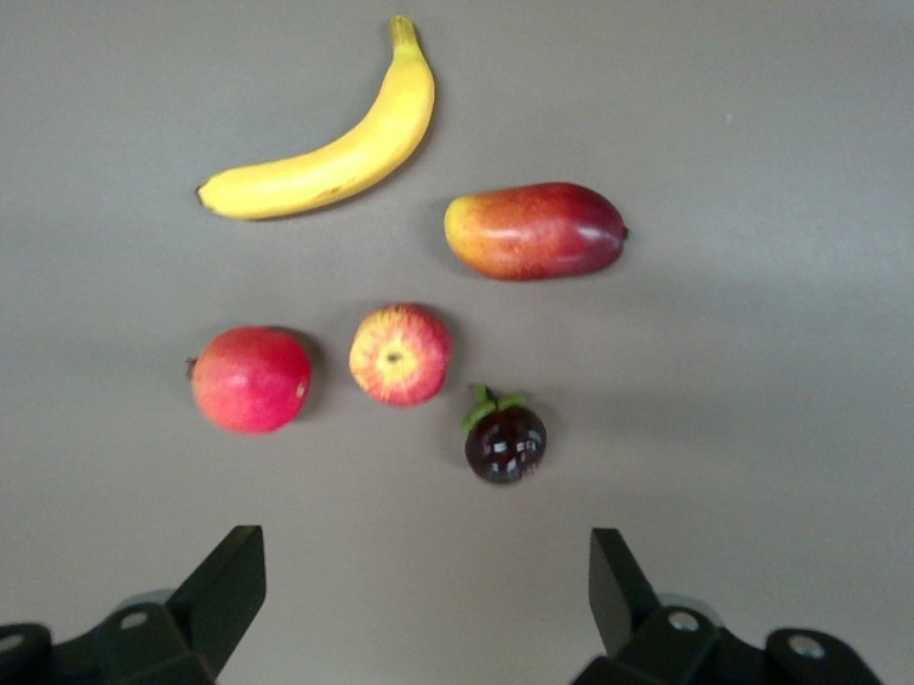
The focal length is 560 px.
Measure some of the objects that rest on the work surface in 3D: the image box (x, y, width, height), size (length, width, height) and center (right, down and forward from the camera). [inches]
red apple: [190, 327, 121, 107], [2.9, 2.8, 2.8], [-5.5, 0.9, 15.8] in
yellow banana: [197, 16, 237, 204], [7.3, 3.1, 1.5], [-3.4, -5.3, 15.3] in

